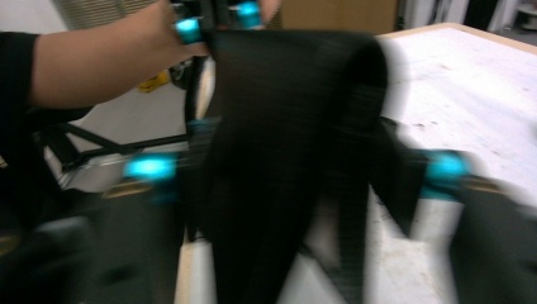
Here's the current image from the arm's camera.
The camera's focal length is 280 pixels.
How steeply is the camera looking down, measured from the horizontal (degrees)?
Approximately 37°

